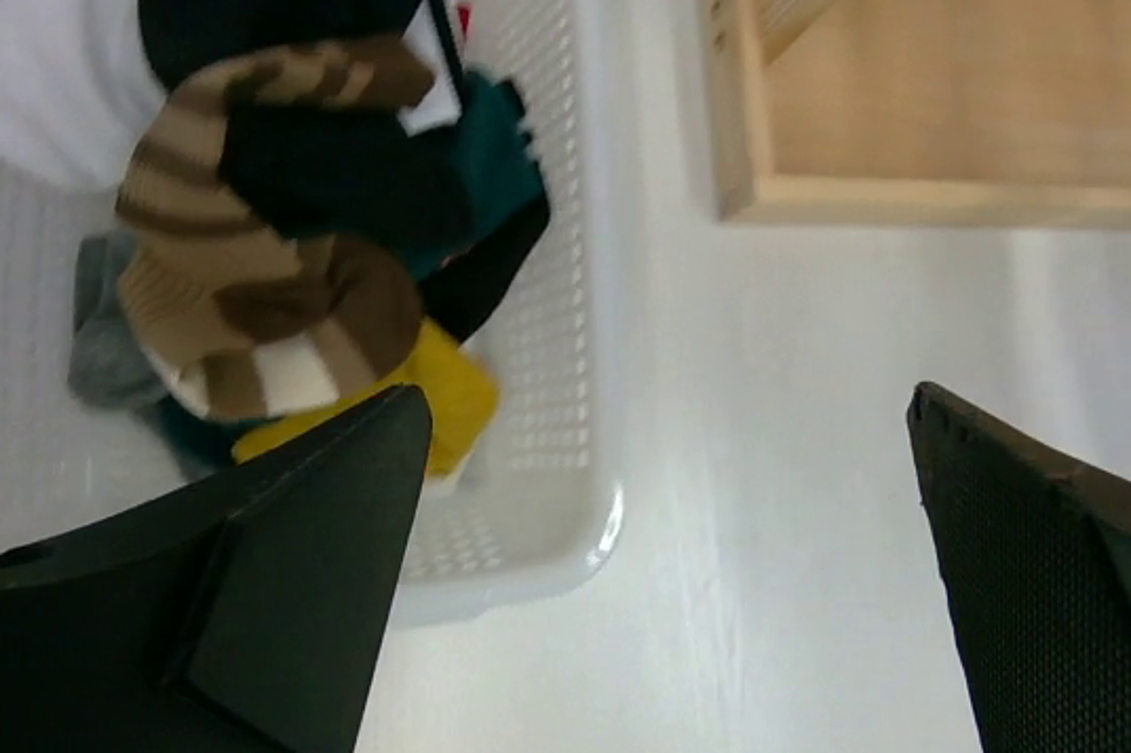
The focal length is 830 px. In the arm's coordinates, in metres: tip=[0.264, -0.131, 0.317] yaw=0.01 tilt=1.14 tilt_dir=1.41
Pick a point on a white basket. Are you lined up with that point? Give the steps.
White basket: at (528, 524)
Where the gripper would land, going straight down: (469, 466)
Error right in the image ≈ 0.021 m
Error up in the image ≈ -0.028 m
Image right, in the arm's axes = (cos(yaw), sin(yaw)) = (cos(0.01), sin(0.01)) = (1.000, 0.010)
Image up, in the arm's axes = (-sin(yaw), cos(yaw)) = (-0.010, 1.000)
Move = error right * image right + error up * image up = 0.021 * (1.000, 0.010) + (-0.028) * (-0.010, 1.000) = (0.021, -0.028) m
Target = tip + move = (0.264, -0.131) + (0.021, -0.028) = (0.285, -0.159) m
Length of the move = sqrt(0.021^2 + (-0.028)^2) = 0.035 m
Lined up (within 0.02 m)? 0.035 >= 0.02, so no
